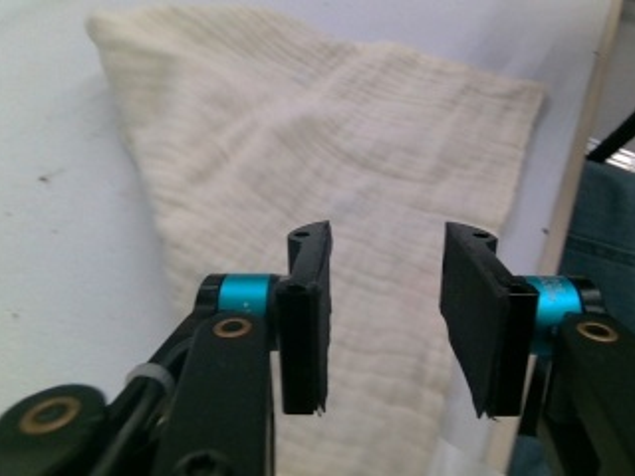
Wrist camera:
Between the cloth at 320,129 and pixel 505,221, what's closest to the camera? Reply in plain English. pixel 505,221
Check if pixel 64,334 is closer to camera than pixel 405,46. Yes
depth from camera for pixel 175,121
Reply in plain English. Roughly 25.0 centimeters.
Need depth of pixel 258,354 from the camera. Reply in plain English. 6.6 centimeters.
